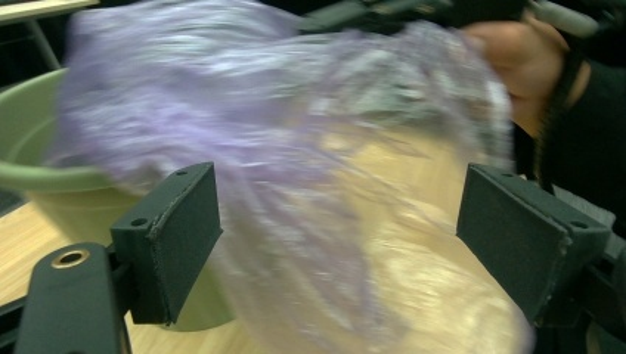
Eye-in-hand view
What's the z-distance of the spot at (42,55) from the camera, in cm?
Approximately 164.8 cm.
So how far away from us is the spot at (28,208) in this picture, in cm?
Roughly 43.0 cm from the viewpoint.
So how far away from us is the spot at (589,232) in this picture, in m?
Looks like 0.061 m.
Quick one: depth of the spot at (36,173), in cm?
15.1 cm.
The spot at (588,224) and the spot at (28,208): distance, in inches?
Somewhere around 22.6 in.
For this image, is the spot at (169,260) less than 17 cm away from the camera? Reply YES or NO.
YES
